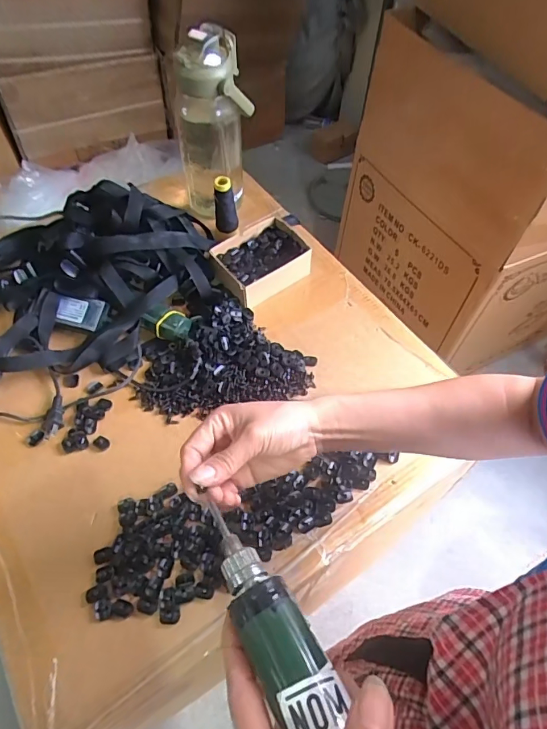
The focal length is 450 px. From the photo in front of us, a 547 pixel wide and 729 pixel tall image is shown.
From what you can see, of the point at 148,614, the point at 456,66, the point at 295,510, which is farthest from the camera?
the point at 456,66

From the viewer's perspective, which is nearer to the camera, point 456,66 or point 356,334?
point 356,334

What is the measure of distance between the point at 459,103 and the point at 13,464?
3.413ft

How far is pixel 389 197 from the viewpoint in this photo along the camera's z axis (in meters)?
1.32

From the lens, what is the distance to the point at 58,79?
62.57 inches

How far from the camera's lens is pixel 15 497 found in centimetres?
49.5

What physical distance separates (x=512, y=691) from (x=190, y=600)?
0.33 m

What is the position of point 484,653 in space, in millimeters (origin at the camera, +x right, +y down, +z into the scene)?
(113, 154, 241)

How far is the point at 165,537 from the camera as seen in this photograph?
1.575ft

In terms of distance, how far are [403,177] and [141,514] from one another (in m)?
1.14

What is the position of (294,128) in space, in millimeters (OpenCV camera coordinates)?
(112, -1273, 2433)

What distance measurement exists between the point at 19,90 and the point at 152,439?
167.9 cm

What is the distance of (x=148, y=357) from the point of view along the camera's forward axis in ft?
2.06

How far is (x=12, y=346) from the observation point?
590 mm

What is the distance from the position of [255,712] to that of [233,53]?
2.293 feet

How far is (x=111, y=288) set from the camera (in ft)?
2.00

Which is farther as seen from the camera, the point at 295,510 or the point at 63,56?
the point at 63,56

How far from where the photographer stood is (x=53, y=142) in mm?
1752

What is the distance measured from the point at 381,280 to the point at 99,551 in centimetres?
128.1

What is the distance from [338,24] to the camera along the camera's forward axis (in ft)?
6.69

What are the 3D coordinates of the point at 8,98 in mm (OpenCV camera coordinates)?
(-959, -963, 1629)

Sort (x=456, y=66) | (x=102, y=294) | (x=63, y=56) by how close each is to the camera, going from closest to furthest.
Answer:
(x=102, y=294), (x=456, y=66), (x=63, y=56)

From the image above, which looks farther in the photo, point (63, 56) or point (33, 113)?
point (33, 113)
